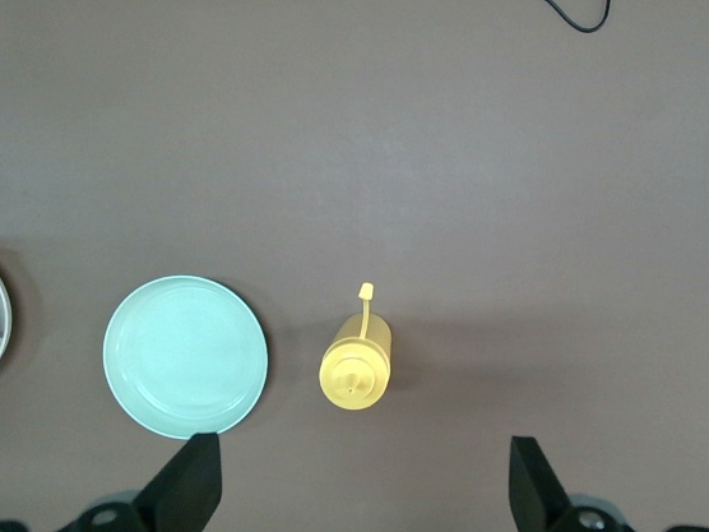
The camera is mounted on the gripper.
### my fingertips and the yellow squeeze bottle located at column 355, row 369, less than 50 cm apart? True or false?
true

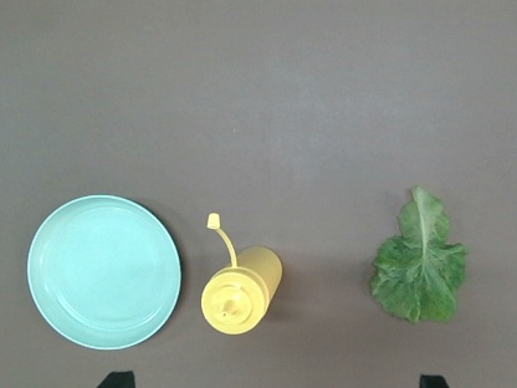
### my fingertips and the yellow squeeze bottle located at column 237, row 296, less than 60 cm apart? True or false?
true

